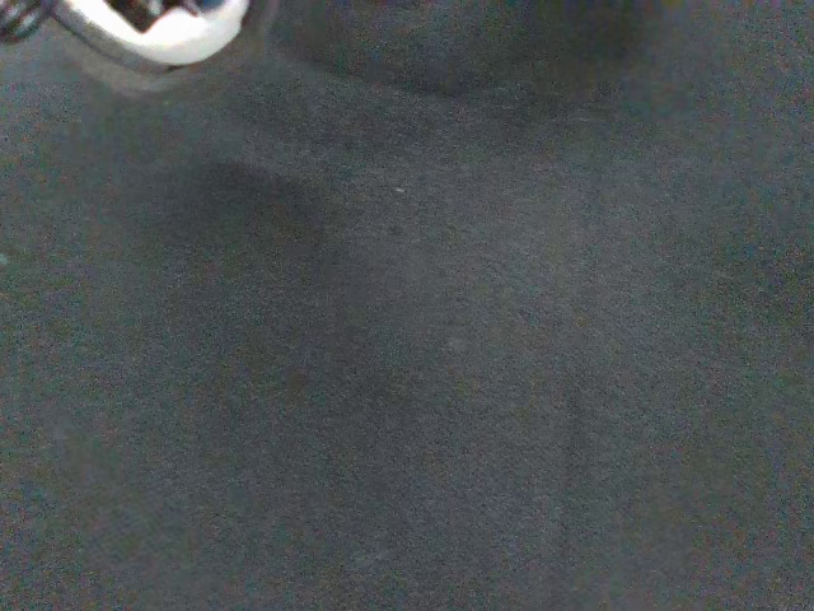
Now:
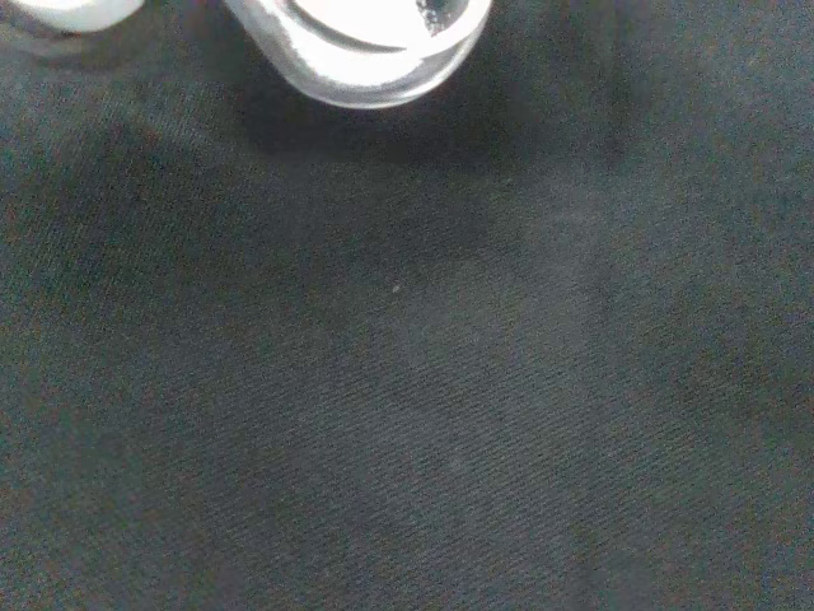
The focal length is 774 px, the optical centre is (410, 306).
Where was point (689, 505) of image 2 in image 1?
[674, 375]
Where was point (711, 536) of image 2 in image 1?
[694, 402]
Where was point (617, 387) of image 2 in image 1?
[609, 272]
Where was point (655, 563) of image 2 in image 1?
[639, 425]
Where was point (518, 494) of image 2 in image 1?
[512, 368]
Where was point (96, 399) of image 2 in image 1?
[140, 292]
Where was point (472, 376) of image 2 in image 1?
[472, 266]
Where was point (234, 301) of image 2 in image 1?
[255, 205]
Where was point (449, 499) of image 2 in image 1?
[450, 373]
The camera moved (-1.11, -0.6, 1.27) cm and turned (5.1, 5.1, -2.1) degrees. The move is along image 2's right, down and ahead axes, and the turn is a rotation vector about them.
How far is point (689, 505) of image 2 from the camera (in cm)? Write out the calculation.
In image 1: (674, 375)
Lens distortion: small
Corrected for the turn = (674, 375) rotated by (-5.1, -5.1, 2.1) degrees = (598, 451)
Disparity in x = 598 - 689 = -91 px
Pixels from centre = 598 - 410 = 188 px
Depth = (focal length · move right - pixels from centre · move ahead) / disparity = (774 · (-1.11) - 188 · 1.27) / (-91) = (-859.14 - 238.76) / (-91) = -1097.9 / (-91) = 12.1 cm
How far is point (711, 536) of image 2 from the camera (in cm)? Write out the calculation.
In image 1: (694, 402)
Lens distortion: small
Corrected for the turn = (694, 402) rotated by (-5.1, -5.1, 2.1) degrees = (617, 478)
Disparity in x = 617 - 711 = -94 px
Pixels from centre = 617 - 410 = 207 px
Depth = (focal length · move right - pixels from centre · move ahead) / disparity = (774 · (-1.11) - 207 · 1.27) / (-94) = (-859.14 - 262.89) / (-94) = -1122.03 / (-94) = 11.9 cm
